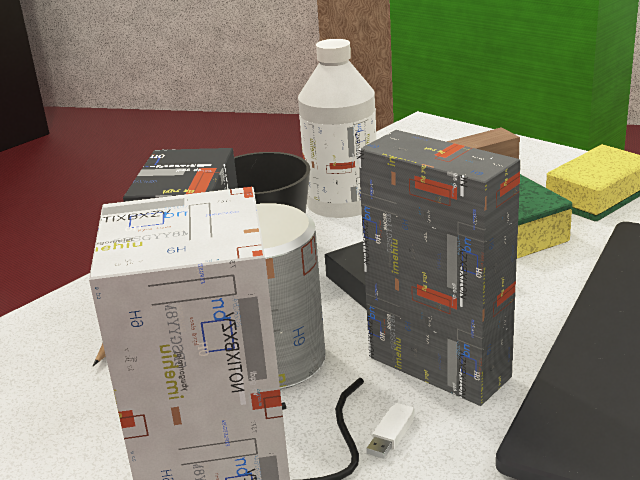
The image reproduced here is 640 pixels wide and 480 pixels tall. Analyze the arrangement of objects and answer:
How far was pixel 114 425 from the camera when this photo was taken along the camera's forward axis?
0.595m

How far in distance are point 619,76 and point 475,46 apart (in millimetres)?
300

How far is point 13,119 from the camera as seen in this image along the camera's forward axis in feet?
11.983

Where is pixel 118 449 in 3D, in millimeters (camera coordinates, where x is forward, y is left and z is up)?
(574, 128, -133)

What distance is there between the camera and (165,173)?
64.4cm

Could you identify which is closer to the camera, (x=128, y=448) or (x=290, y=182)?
(x=128, y=448)

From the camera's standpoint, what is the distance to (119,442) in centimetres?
58.0

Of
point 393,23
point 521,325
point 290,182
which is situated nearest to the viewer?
point 521,325

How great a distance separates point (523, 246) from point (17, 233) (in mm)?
2530

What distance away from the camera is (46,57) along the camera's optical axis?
3.999 m

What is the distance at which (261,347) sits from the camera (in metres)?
0.396

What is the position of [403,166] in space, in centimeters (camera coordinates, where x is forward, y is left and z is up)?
(54.6, -5.1, 4.4)

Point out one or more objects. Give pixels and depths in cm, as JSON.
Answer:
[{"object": "sponge", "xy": [597, 181], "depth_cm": 79.4}, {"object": "USB stick", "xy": [390, 430], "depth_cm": 56.0}]

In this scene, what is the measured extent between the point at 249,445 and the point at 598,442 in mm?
228

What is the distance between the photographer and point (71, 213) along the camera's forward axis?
3.096 meters

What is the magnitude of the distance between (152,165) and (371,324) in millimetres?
197

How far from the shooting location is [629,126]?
3.437m

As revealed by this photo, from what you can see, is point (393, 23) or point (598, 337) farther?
point (393, 23)
